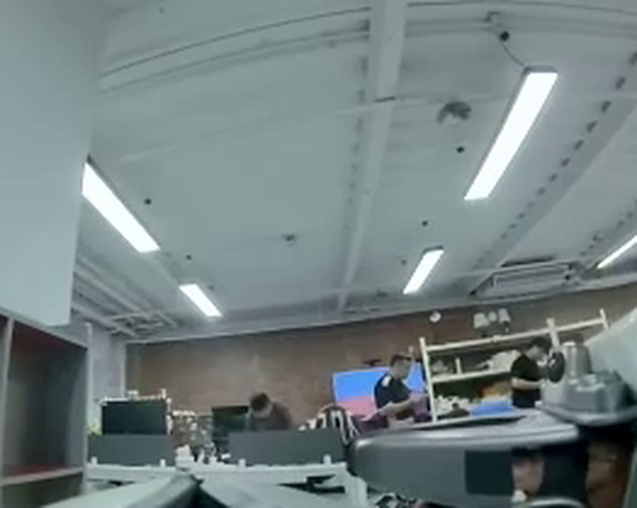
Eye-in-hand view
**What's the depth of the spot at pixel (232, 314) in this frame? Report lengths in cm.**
532

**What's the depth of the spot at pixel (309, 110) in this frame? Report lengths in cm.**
257

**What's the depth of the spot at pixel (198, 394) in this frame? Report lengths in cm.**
485

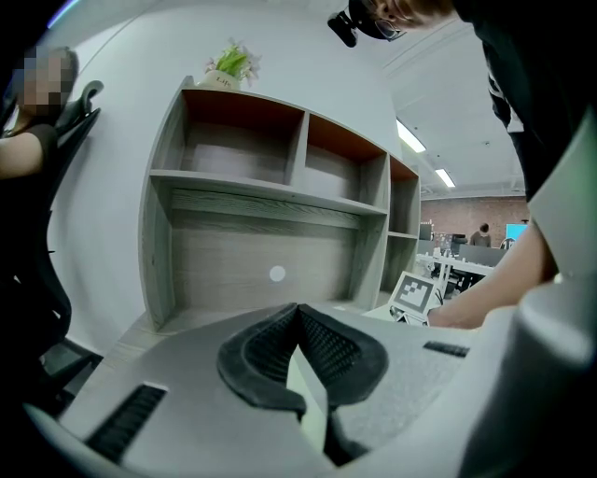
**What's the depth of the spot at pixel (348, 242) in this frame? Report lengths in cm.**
52

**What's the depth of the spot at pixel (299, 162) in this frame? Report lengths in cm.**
29

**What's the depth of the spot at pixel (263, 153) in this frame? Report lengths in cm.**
38

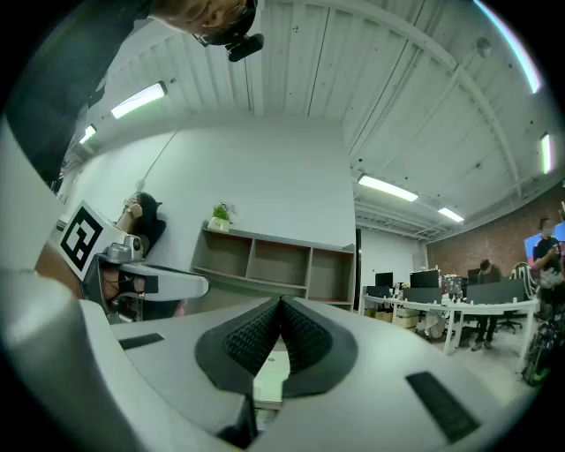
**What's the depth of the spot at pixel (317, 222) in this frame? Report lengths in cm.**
90

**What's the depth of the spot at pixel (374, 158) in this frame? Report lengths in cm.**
185

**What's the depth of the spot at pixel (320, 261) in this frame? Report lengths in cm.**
81

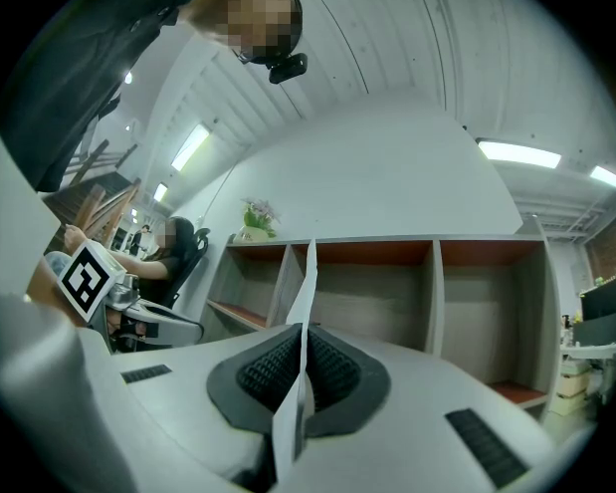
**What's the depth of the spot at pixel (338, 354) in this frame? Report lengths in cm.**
7

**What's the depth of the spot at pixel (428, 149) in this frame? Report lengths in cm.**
46

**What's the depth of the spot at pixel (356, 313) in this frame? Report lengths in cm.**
35

